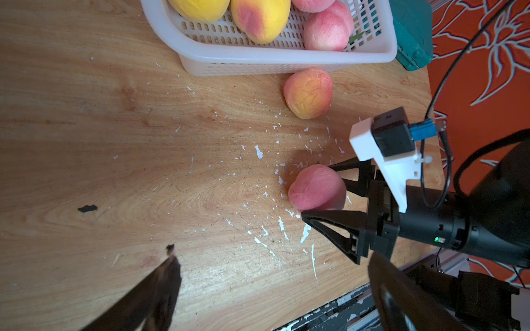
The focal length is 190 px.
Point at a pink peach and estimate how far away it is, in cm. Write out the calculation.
Position in the image: (317, 189)
Edges: (288, 189), (345, 185)
Apparent span = sqrt((345 - 288)^2 + (189 - 185)^2) = 57 px
Real span: about 7.4 cm
Distance from the camera = focal length * real span / apparent span = 190 * 7.4 / 57 = 24.7 cm
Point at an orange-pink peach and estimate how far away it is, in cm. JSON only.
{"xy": [308, 93], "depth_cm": 25.7}
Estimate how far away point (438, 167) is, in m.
0.559
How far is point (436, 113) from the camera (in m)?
0.646
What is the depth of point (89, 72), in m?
0.190
